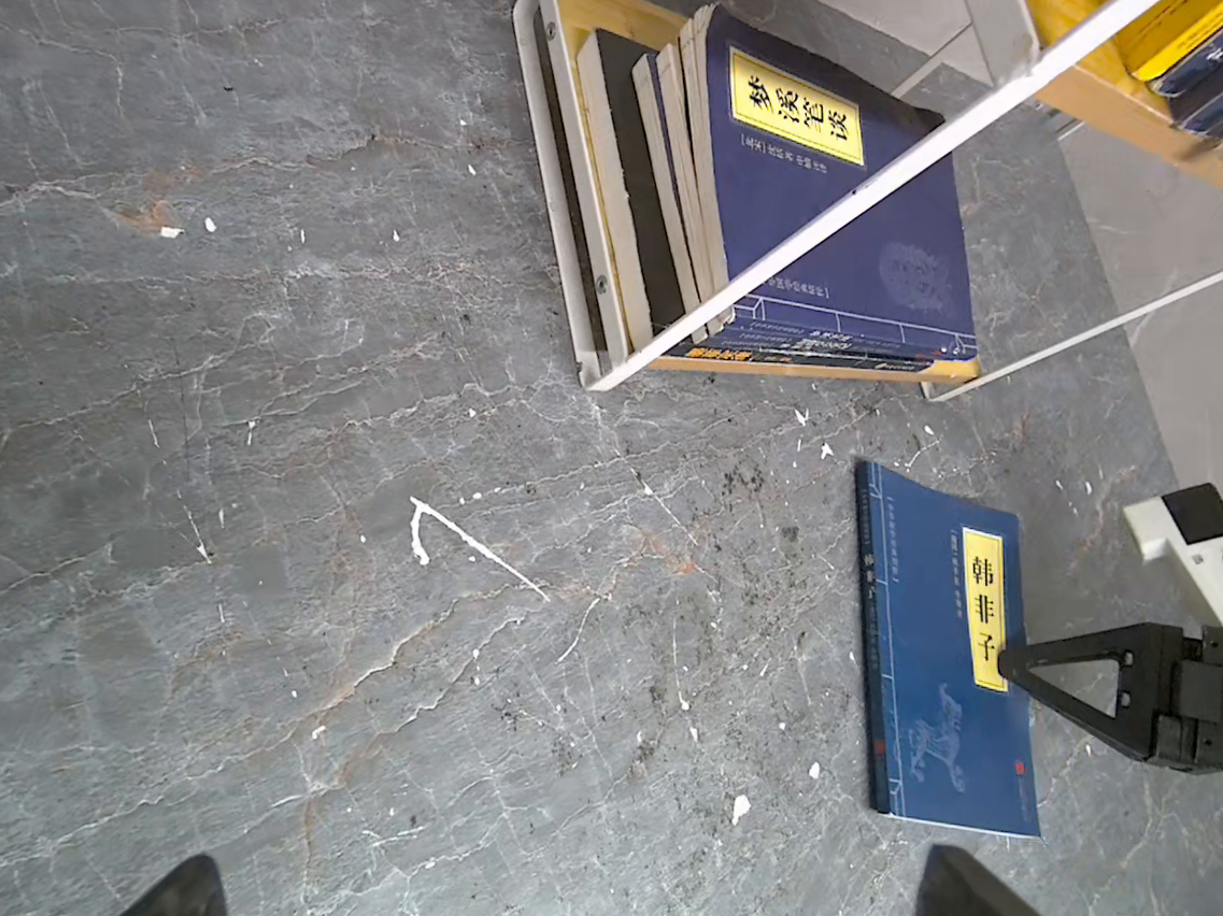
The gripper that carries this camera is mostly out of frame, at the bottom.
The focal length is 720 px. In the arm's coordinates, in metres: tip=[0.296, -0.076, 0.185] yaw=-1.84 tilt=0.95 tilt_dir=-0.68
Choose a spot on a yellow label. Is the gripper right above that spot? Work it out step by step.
Yellow label: pixel (774, 103)
Going straight down, the gripper lands at: (316, 846)
Error right in the picture ≈ 0.153 m
Error up in the picture ≈ 0.290 m
Picture right, in the arm's axes = (cos(yaw), sin(yaw)) = (cos(-1.84), sin(-1.84)) = (-0.266, -0.964)
Picture up, in the arm's axes = (-sin(yaw), cos(yaw)) = (0.964, -0.266)
Move = error right × picture right + error up × picture up = 0.153 × (-0.266, -0.964) + 0.290 × (0.964, -0.266) = (0.239, -0.225) m
New position = tip + move = (0.296, -0.076) + (0.239, -0.225) = (0.535, -0.301) m
Length of the move = √(0.239² + (-0.225)²) = 0.328 m
Lined up (within 0.02 m)? 0.328 ≥ 0.02, so no
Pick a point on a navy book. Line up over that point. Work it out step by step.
Navy book: pixel (939, 546)
Going straight down, the gripper lands at: (316, 846)
Error right in the picture ≈ 0.353 m
Error up in the picture ≈ 0.144 m
Picture right, in the arm's axes = (cos(yaw), sin(yaw)) = (cos(-1.84), sin(-1.84)) = (-0.266, -0.964)
Picture up, in the arm's axes = (-sin(yaw), cos(yaw)) = (0.964, -0.266)
Move = error right × picture right + error up × picture up = 0.353 × (-0.266, -0.964) + 0.144 × (0.964, -0.266) = (0.045, -0.379) m
New position = tip + move = (0.296, -0.076) + (0.045, -0.379) = (0.341, -0.455) m
Length of the move = √(0.045² + (-0.379)²) = 0.382 m
Lined up before moving (within 0.02 m)? 0.382 ≥ 0.02, so no
